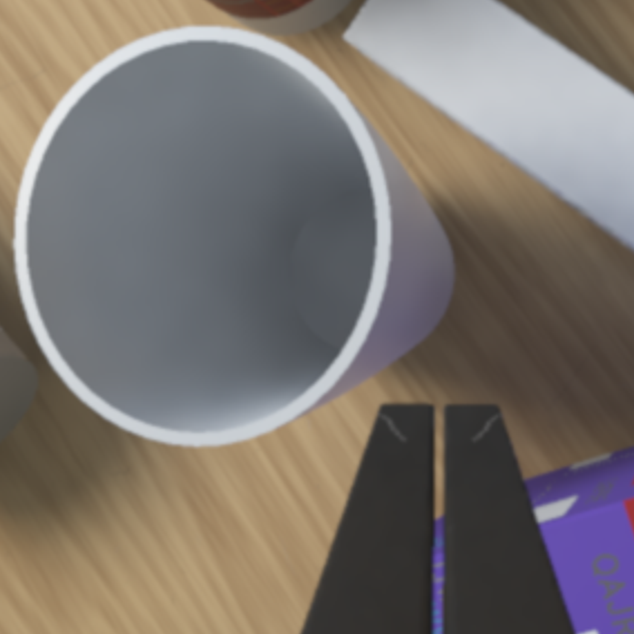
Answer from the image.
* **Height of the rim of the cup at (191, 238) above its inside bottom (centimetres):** 9.4cm
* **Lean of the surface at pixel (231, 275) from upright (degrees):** 9°
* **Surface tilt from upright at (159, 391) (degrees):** 6°
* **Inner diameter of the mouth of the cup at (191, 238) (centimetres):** 6.9cm
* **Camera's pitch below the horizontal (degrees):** 68°
